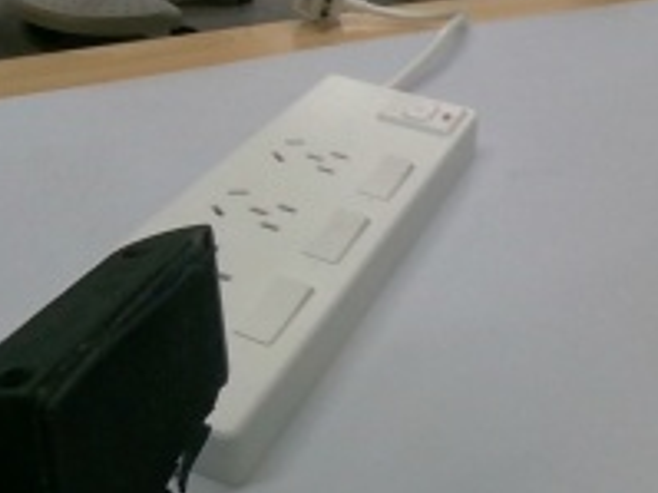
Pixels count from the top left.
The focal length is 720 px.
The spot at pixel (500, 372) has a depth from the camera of 26cm.
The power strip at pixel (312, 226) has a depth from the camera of 29cm.
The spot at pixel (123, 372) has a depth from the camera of 7cm.
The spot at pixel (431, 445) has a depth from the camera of 24cm.
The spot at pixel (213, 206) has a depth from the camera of 30cm.
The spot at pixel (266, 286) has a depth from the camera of 26cm.
